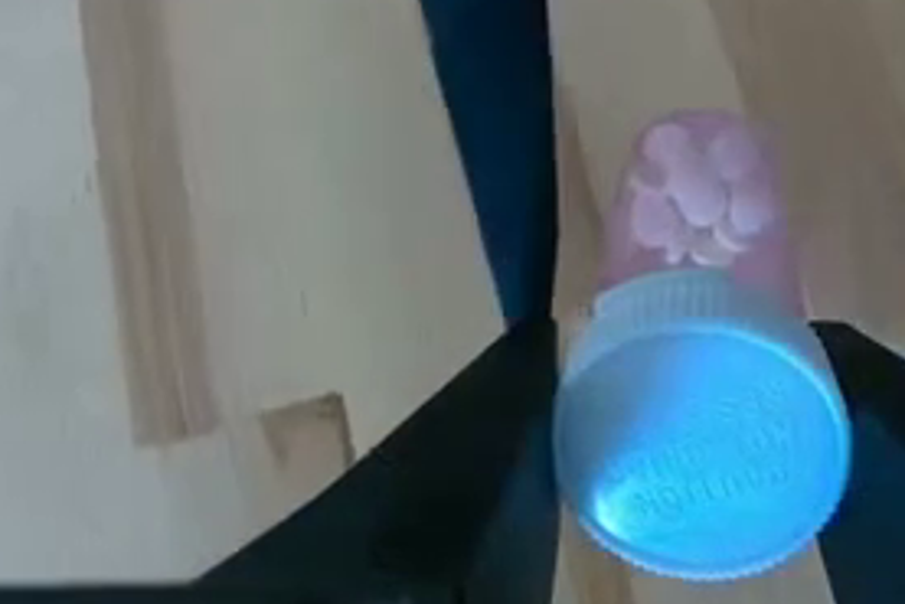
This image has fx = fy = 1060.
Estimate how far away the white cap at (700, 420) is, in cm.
9.3
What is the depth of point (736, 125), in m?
0.140
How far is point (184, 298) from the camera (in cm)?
20.8
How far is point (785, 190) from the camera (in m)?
0.190
